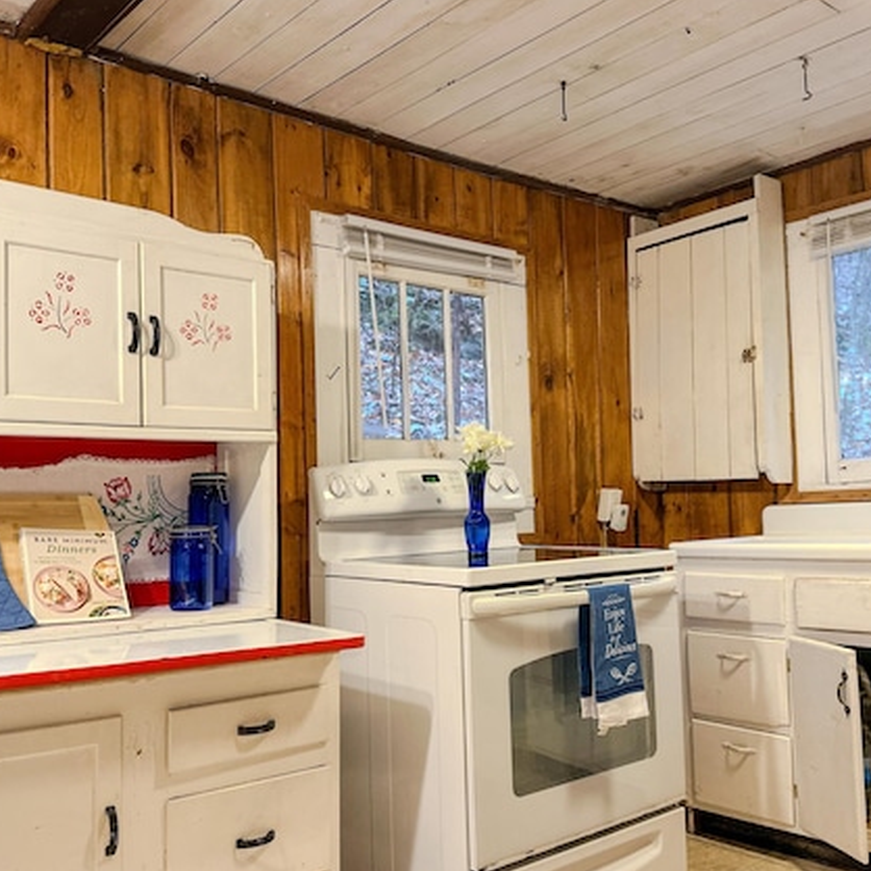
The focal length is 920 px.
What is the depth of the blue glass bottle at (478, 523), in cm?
241.6
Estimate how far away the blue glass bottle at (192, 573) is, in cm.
218.4
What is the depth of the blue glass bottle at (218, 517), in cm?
227.8
